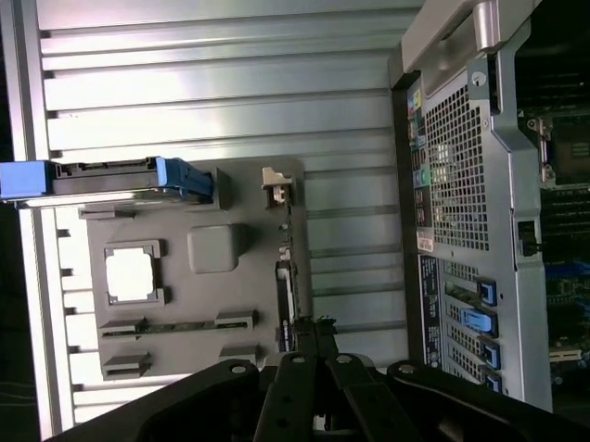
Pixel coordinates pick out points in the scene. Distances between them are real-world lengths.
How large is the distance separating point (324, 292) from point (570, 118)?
0.296 metres

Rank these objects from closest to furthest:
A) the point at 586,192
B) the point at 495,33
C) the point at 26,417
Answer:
1. the point at 495,33
2. the point at 586,192
3. the point at 26,417

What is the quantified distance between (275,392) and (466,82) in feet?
0.775

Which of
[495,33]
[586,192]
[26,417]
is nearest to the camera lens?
[495,33]

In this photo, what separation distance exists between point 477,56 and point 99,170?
0.783ft

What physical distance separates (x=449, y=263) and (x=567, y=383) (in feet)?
0.569

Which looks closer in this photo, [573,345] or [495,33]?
[495,33]

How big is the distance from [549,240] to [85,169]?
1.321 ft

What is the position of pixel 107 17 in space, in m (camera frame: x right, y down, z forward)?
(-0.190, -0.206, 0.366)

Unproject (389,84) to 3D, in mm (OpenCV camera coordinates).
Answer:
(94, -137, 367)

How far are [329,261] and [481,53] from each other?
0.223m

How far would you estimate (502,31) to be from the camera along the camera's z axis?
206 mm

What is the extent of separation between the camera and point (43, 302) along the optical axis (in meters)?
0.369

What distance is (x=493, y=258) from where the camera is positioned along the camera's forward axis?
227 millimetres

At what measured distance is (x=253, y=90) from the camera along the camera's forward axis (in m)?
0.368

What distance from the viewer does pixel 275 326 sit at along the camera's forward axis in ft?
1.202

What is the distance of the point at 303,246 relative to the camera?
0.368 m

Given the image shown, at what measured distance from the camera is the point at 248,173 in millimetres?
366

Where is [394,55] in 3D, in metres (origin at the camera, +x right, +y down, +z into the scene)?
(0.092, -0.154, 0.338)

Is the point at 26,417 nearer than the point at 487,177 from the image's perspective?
No

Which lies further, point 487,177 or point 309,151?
point 309,151

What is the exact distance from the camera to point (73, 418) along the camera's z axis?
1.221 feet

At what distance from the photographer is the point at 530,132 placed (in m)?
0.354
